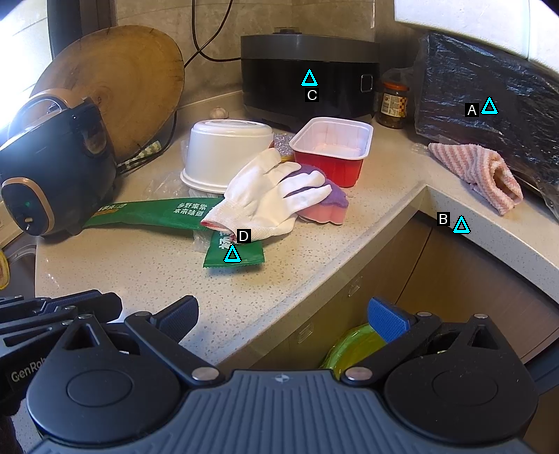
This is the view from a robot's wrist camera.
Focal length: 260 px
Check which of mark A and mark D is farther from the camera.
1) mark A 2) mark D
1
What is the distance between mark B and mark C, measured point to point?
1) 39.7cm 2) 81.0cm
1
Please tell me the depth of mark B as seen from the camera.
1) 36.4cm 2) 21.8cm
1
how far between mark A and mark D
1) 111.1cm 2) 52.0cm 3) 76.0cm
2
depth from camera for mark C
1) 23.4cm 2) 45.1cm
2
